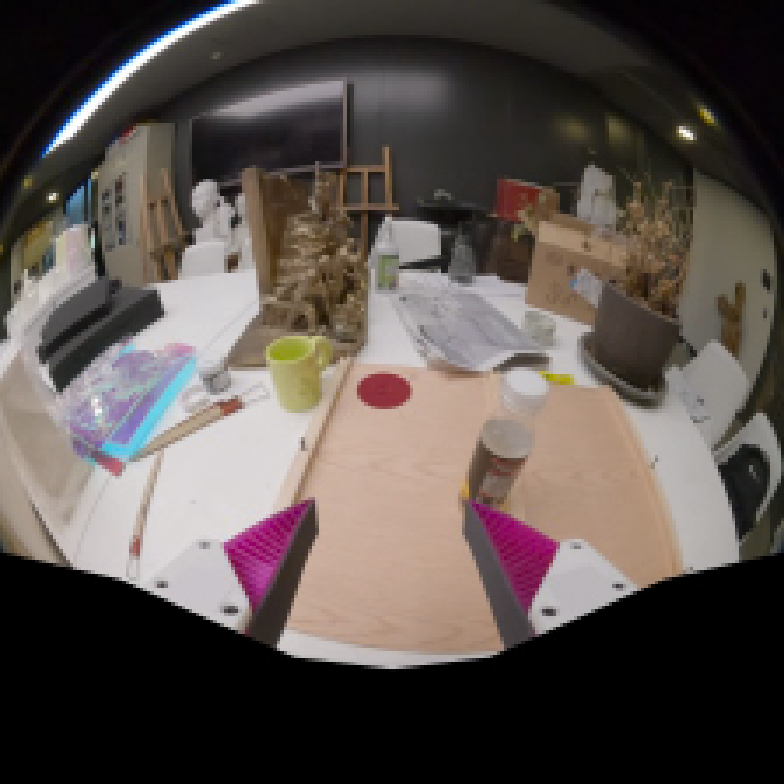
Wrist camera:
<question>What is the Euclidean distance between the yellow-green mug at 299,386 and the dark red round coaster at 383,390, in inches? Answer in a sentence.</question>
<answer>The dark red round coaster at 383,390 lies at a distance from the yellow-green mug at 299,386 of about 6.0in.</answer>
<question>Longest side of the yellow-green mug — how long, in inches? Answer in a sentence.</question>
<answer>The longest side of the yellow-green mug is approximately 4.9in.</answer>
